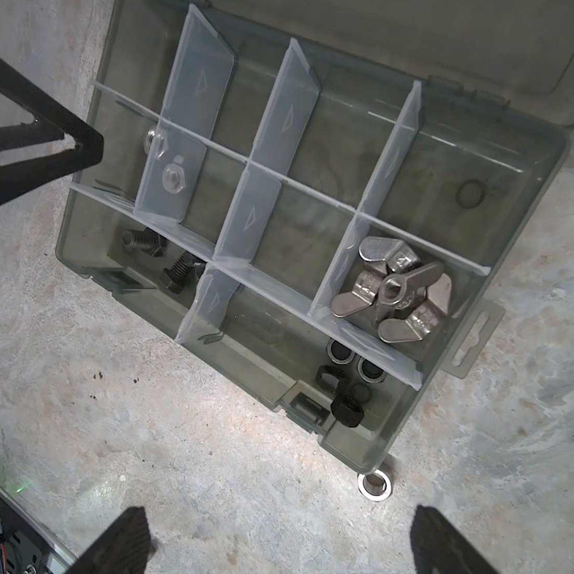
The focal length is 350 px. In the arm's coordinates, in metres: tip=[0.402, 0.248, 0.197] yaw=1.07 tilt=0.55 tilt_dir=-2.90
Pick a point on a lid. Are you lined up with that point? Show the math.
Lid: pixel (534, 49)
Going straight down, the gripper lands at: (364, 386)
Offset right in the picture ≈ 0.094 m
Offset up in the picture ≈ 0.191 m
Picture right, in the arm's axes = (cos(yaw), sin(yaw)) = (cos(1.07), sin(1.07)) = (0.480, 0.877)
Picture up, in the arm's axes = (-sin(yaw), cos(yaw)) = (-0.877, 0.480)
Move = offset right × picture right + offset up × picture up = 0.094 × (0.480, 0.877) + 0.191 × (-0.877, 0.480) = (-0.122, 0.174) m
Target = tip + move = (0.402, 0.248) + (-0.122, 0.174) = (0.280, 0.422) m
Length of the move = √((-0.122)² + 0.174²) = 0.213 m
Lined up (within 0.02 m)? 0.213 ≥ 0.02, so no
